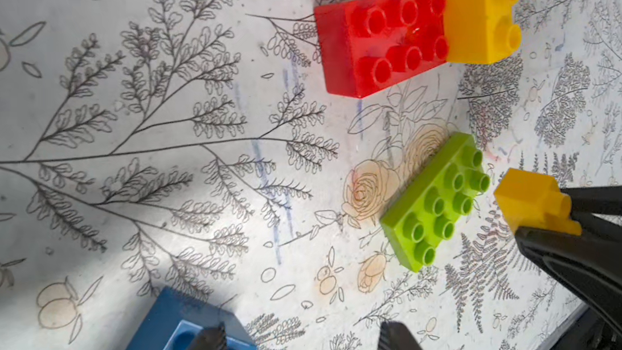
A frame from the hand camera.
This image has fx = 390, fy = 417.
Operator: Towing the blue brick at column 178, row 316 and the lime-green studded brick at column 436, row 199 away from the lens together, is the lime-green studded brick at column 436, row 199 the trailing one?
Robot: no
Operator: Which fits the blank to make this false, farther from or closer to: 'the lime-green studded brick at column 436, row 199 is ___ the camera than the blue brick at column 178, row 316'?
Robot: closer to
Operator: Which side of the red rectangular plastic brick at column 379, row 36 is the inner side, facing the blue brick at column 178, row 316, in the image, right or left?
Robot: left
Operator: Trimming one side off the image so that the lime-green studded brick at column 436, row 199 stays in, which side goes, the left or right?
Robot: left
Operator: From the camera's view, the space between the lime-green studded brick at column 436, row 199 and the blue brick at column 178, row 316 lies on which side of the lime-green studded brick at column 436, row 199, right or left?
Robot: left
